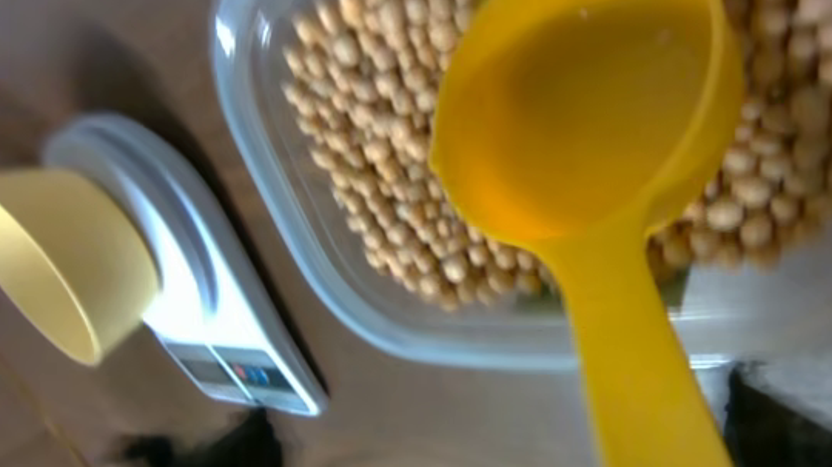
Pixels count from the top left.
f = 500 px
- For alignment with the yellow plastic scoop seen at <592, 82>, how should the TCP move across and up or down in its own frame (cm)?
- right 2.4 cm and up 6.0 cm
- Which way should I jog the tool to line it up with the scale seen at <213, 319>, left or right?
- left
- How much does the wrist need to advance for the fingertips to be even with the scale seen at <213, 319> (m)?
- 0.201 m
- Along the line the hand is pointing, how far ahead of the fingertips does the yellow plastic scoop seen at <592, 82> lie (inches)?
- 1.8 in
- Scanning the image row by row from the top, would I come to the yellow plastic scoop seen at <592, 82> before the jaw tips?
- yes
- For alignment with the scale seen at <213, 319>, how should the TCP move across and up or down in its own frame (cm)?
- left 17.5 cm and down 10.0 cm
